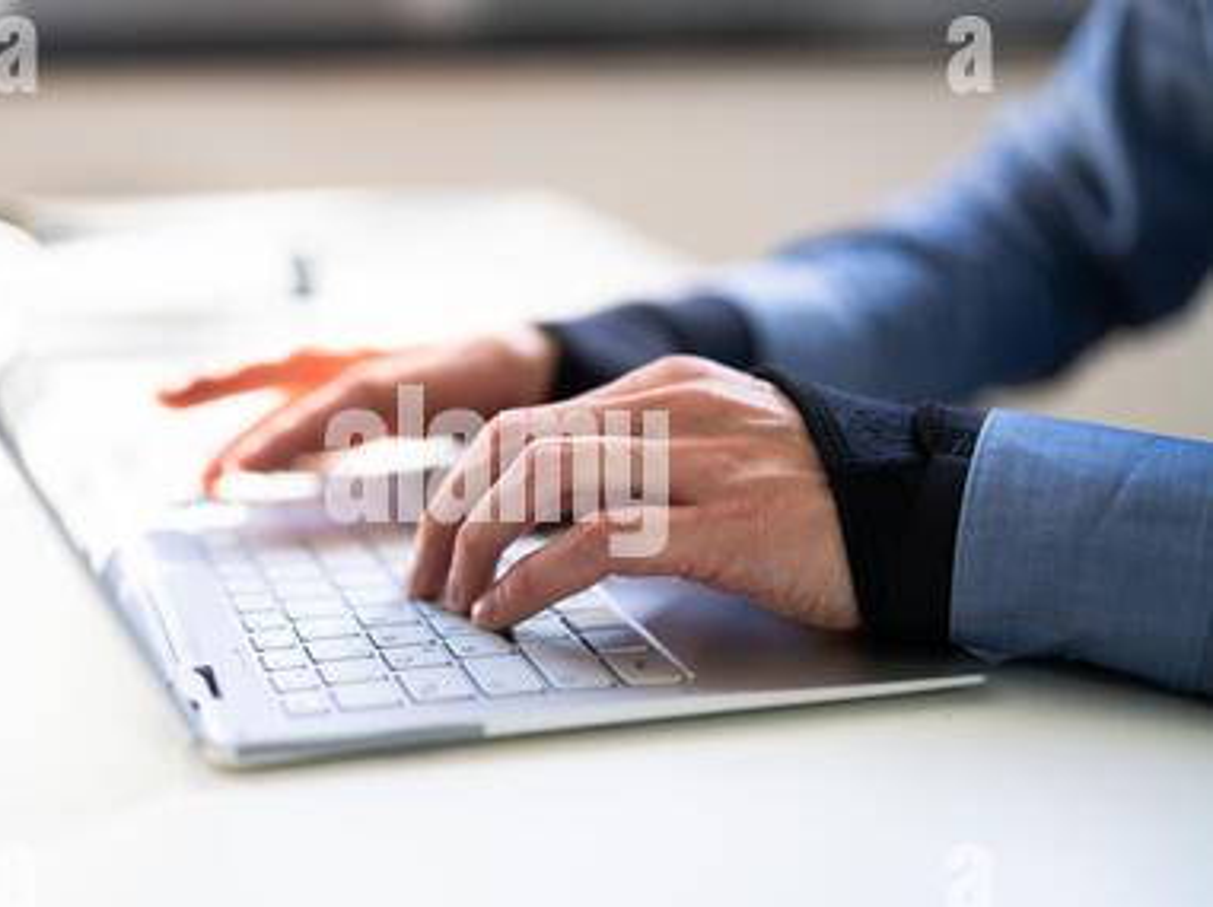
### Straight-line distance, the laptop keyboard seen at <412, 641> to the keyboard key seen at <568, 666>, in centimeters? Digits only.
4

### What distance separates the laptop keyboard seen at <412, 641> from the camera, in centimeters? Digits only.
63

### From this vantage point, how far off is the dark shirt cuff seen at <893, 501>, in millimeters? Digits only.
640

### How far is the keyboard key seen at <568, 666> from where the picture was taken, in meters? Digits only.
0.63

